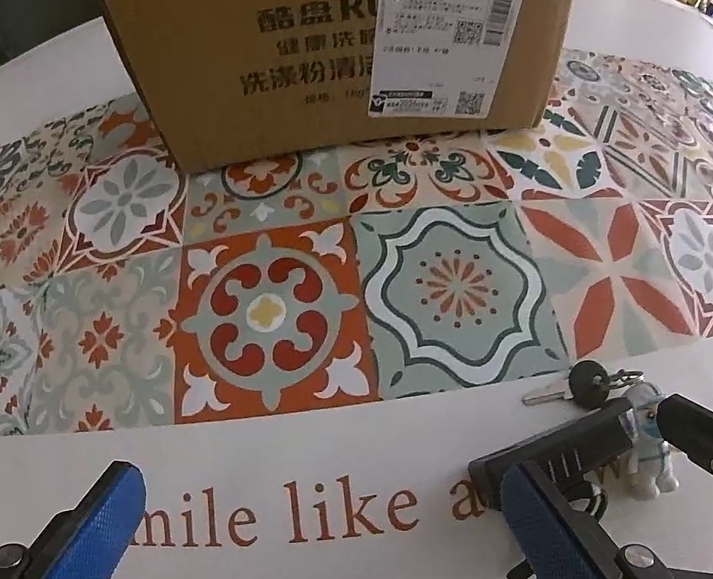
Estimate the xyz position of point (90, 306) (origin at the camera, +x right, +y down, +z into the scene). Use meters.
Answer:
(-0.149, 0.006, 0.212)

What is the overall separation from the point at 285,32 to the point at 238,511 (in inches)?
8.64

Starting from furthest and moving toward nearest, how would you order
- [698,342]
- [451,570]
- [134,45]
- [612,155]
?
[612,155]
[698,342]
[134,45]
[451,570]

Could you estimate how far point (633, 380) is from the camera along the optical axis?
165 mm

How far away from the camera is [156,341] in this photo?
7.87 inches

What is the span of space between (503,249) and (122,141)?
27.6 centimetres

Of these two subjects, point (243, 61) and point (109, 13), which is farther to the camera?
point (243, 61)

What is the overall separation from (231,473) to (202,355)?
5.8 cm

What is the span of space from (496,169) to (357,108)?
0.294ft

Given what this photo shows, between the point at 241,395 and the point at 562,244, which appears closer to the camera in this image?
the point at 241,395

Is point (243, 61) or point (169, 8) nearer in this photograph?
point (169, 8)

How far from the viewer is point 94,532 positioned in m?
0.07

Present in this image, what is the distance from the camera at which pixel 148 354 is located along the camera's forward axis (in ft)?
0.65

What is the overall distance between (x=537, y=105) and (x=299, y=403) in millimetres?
226

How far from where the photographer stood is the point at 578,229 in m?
0.23

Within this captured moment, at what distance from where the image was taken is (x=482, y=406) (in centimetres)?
17.9

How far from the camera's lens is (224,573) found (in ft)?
0.48

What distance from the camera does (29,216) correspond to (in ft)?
0.84

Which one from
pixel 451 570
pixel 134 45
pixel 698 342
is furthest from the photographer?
pixel 698 342

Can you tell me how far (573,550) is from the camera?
0.07 meters

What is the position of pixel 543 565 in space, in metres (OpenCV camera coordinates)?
(0.044, 0.061, 0.078)

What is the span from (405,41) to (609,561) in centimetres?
22.5

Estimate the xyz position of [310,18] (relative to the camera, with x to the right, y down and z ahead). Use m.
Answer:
(-0.019, -0.131, 0.179)
